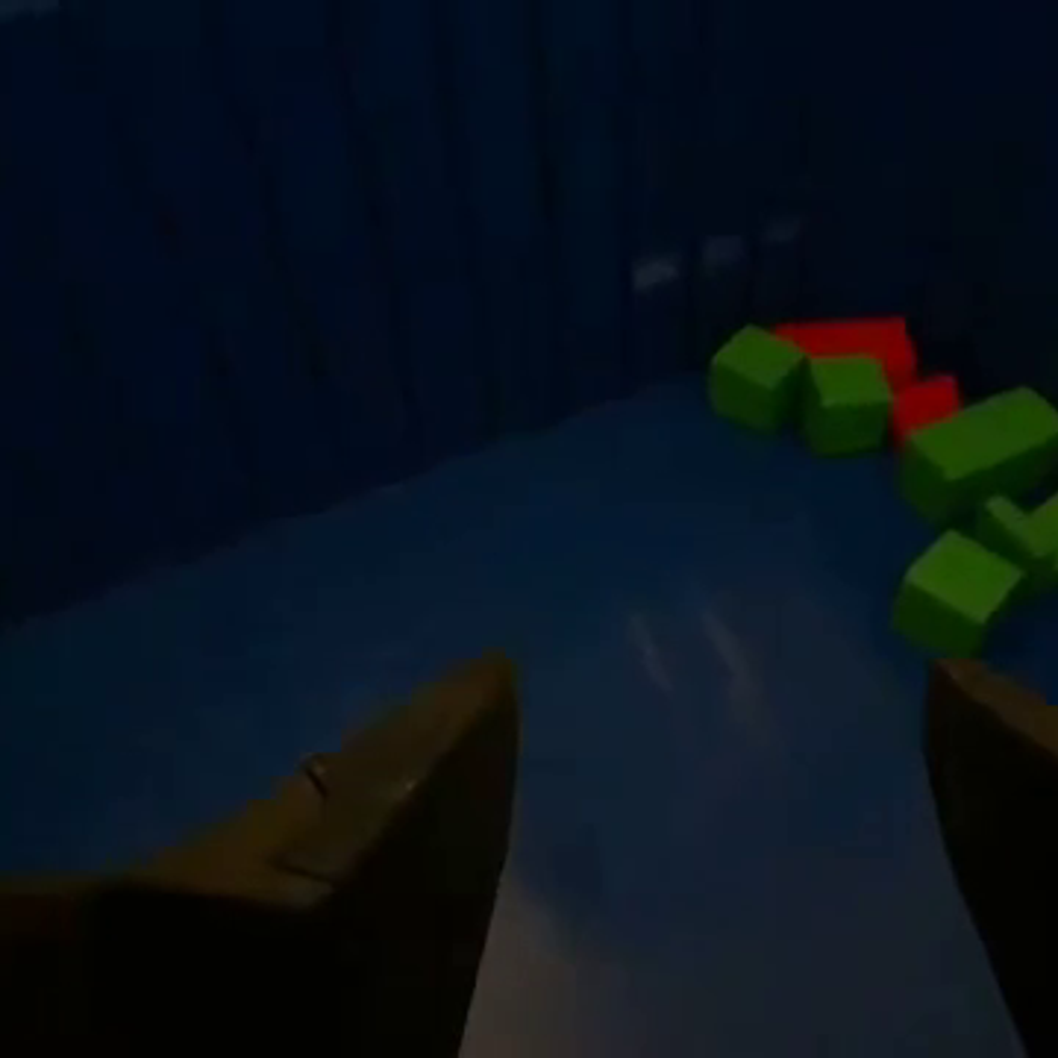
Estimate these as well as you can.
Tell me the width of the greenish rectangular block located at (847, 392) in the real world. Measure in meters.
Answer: Around 0.03 m across.
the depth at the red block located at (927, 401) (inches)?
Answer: The depth is 16 in.
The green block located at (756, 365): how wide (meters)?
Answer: Probably around 0.04 m.
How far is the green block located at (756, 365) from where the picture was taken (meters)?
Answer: Depth: 0.40 m.
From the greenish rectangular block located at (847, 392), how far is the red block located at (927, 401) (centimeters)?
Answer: They're about 4 cm apart.
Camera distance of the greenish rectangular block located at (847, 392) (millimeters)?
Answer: Roughly 390 mm.
